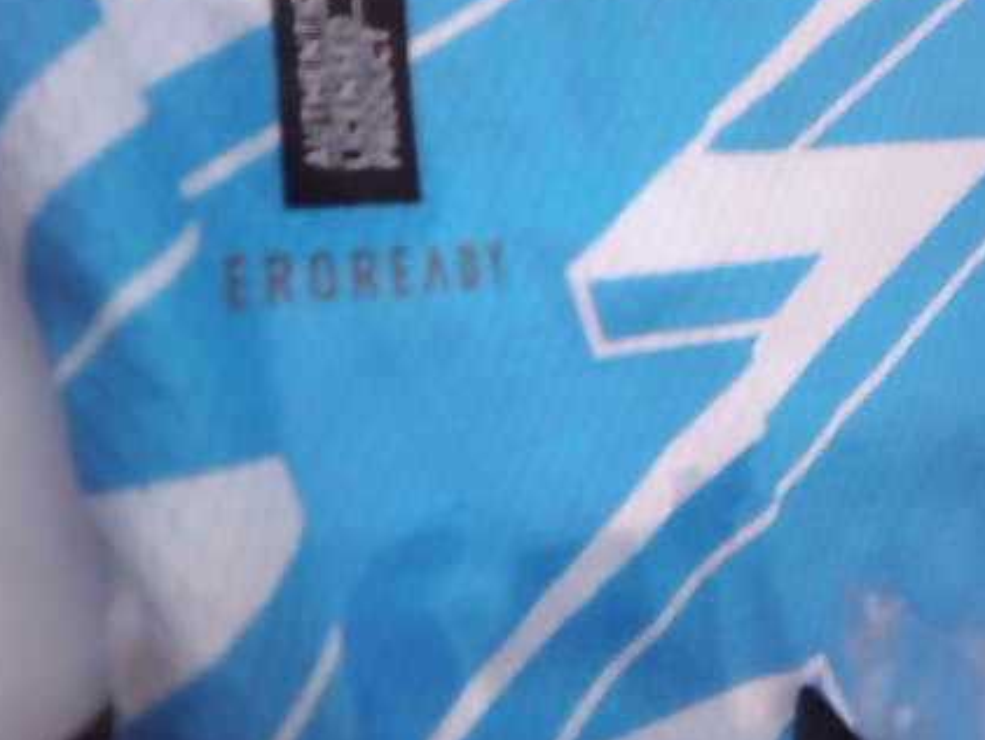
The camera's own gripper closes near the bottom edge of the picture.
how much do we translate the arm in the plane perpendicular to the gripper's axis to target the patterned cloth seen at (731, 211)
A: left: 3.1 centimeters and up: 2.0 centimeters
B: right: 3.1 centimeters and down: 2.0 centimeters
C: right: 3.1 centimeters and up: 2.0 centimeters
D: left: 3.1 centimeters and down: 2.0 centimeters
Answer: C
In the direction the gripper is pointing, how far off is the patterned cloth seen at (731, 211)?
A: 3.8 centimeters
B: 2.1 centimeters
C: 6.8 centimeters
Answer: C
